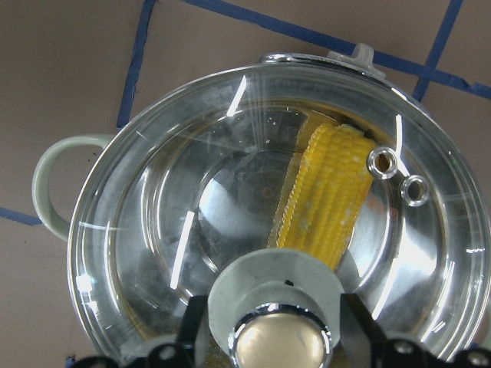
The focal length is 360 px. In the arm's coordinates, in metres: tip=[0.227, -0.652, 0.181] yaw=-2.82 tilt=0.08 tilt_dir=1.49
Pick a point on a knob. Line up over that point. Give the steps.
Knob: pixel (281, 345)
Spot straight below the gripper: (273, 312)
Error right in the image ≈ 0.002 m
Error up in the image ≈ -0.007 m
Image right, in the arm's axes = (cos(yaw), sin(yaw)) = (cos(-2.82), sin(-2.82)) = (-0.949, -0.316)
Image up, in the arm's axes = (-sin(yaw), cos(yaw)) = (0.316, -0.949)
Move = error right × image right + error up × image up = 0.002 × (-0.949, -0.316) + (-0.007) × (0.316, -0.949) = (-0.004, 0.006) m
Target = tip + move = (0.227, -0.652) + (-0.004, 0.006) = (0.223, -0.646) m
Distance to move = √((-0.004)² + 0.006²) = 0.007 m
Lined up before the move (within 0.02 m)? 0.007 < 0.02, so yes
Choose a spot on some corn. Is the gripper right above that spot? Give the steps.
Corn: pixel (326, 198)
Spot straight below the gripper: (273, 312)
Error right in the image ≈ 0.038 m
Error up in the image ≈ 0.033 m
Image right, in the arm's axes = (cos(yaw), sin(yaw)) = (cos(-2.82), sin(-2.82)) = (-0.949, -0.316)
Image up, in the arm's axes = (-sin(yaw), cos(yaw)) = (0.316, -0.949)
Move = error right × image right + error up × image up = 0.038 × (-0.949, -0.316) + 0.033 × (0.316, -0.949) = (-0.026, -0.043) m
Target = tip + move = (0.227, -0.652) + (-0.026, -0.043) = (0.201, -0.695) m
Distance to move = √((-0.026)² + (-0.043)²) = 0.050 m
Lined up (within 0.02 m)? 0.050 ≥ 0.02, so no
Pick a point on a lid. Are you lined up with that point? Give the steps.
Lid: pixel (153, 230)
Spot straight below the gripper: (273, 312)
Error right in the image ≈ -0.081 m
Error up in the image ≈ 0.009 m
Image right, in the arm's axes = (cos(yaw), sin(yaw)) = (cos(-2.82), sin(-2.82)) = (-0.949, -0.316)
Image up, in the arm's axes = (-sin(yaw), cos(yaw)) = (0.316, -0.949)
Move = error right × image right + error up × image up = -0.081 × (-0.949, -0.316) + 0.009 × (0.316, -0.949) = (0.080, 0.017) m
Target = tip + move = (0.227, -0.652) + (0.080, 0.017) = (0.307, -0.635) m
Distance to move = √(0.080² + 0.017²) = 0.082 m
Lined up (within 0.02 m)? 0.082 ≥ 0.02, so no
